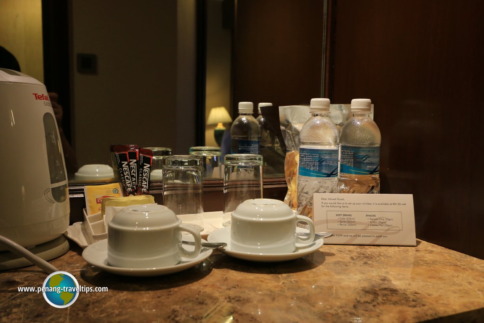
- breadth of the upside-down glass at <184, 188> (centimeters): 6.2
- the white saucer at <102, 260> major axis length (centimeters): 14.5
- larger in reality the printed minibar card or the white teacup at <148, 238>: printed minibar card
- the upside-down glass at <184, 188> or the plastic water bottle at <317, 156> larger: plastic water bottle
